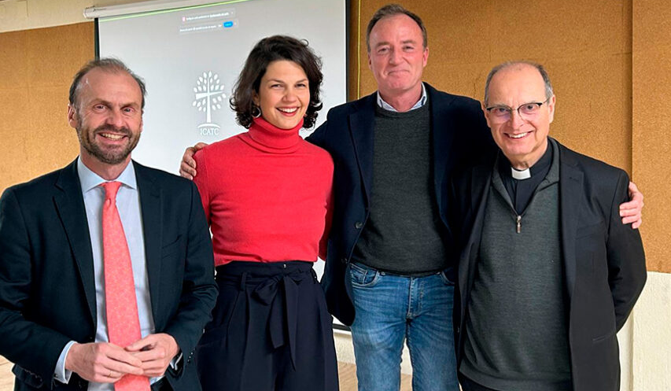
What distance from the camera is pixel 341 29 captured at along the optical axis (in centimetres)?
470

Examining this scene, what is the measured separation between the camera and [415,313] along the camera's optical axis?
95.1 inches

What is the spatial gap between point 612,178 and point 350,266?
89 cm

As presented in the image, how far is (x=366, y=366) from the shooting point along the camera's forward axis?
252cm

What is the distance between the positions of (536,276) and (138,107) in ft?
3.92

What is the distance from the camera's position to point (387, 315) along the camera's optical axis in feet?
7.97

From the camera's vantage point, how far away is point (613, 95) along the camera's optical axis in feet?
12.7

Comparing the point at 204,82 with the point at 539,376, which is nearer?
the point at 539,376

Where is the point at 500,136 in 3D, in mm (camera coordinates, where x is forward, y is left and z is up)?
(2084, -477, 170)

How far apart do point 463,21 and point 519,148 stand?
246cm

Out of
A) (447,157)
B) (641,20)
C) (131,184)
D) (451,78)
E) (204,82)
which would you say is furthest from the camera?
(204,82)

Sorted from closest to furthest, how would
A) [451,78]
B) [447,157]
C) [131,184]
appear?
[131,184]
[447,157]
[451,78]

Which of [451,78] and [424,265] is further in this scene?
[451,78]

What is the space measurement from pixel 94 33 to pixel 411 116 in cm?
444

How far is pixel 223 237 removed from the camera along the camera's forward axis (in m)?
2.21

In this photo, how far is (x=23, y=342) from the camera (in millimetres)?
1717

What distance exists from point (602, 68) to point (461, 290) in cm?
227

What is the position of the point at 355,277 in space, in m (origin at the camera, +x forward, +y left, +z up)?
(2.47, -0.07, -0.28)

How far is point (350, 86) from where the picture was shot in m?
4.74

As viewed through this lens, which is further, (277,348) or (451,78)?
(451,78)

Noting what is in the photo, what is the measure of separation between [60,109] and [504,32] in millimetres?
4093

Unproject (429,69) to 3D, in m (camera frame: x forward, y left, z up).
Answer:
(4.46, -0.58, 0.78)

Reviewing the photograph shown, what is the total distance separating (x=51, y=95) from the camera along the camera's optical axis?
6.48 metres
